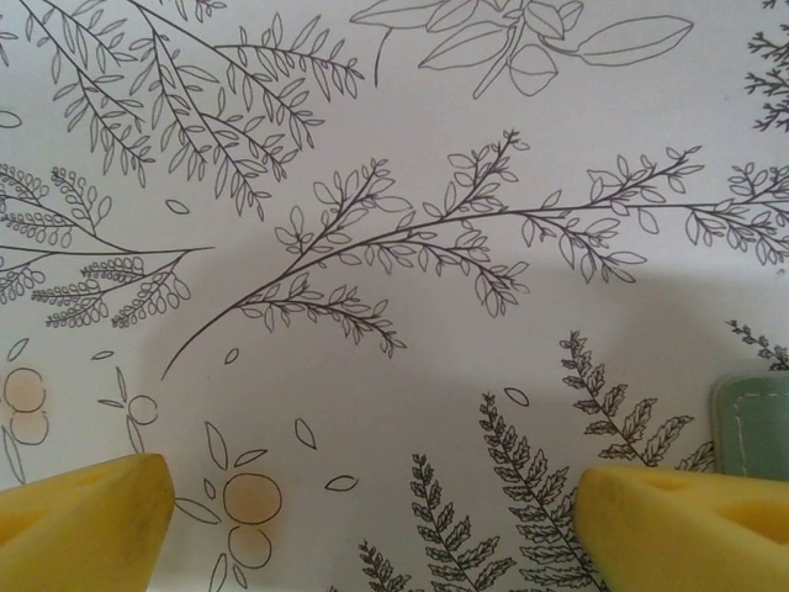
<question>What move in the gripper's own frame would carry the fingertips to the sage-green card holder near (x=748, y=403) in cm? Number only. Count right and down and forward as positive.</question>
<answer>(6, -2, 0)</answer>
